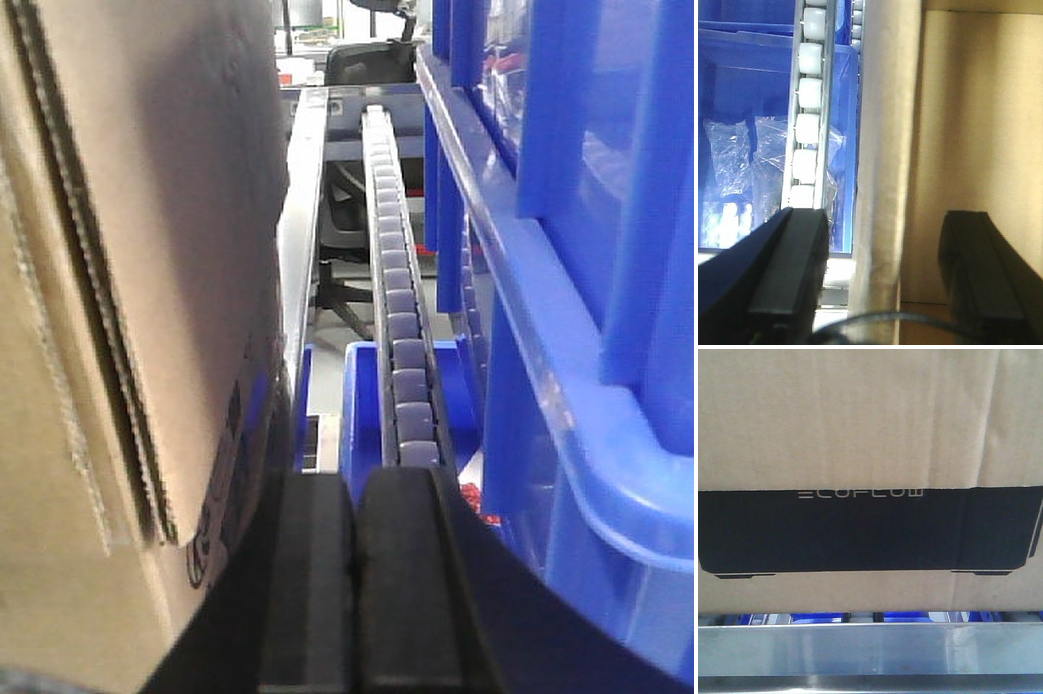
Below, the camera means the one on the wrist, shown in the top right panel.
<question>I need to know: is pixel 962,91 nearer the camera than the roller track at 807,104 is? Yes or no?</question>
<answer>yes</answer>
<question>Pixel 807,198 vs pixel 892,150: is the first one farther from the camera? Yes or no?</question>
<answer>yes</answer>
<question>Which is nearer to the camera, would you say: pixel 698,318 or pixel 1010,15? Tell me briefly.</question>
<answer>Pixel 698,318, I think.</answer>
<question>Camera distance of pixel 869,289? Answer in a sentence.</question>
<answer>It's 9.9 cm away.</answer>
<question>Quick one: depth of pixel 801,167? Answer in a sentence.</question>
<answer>I'd estimate 38.9 cm.</answer>
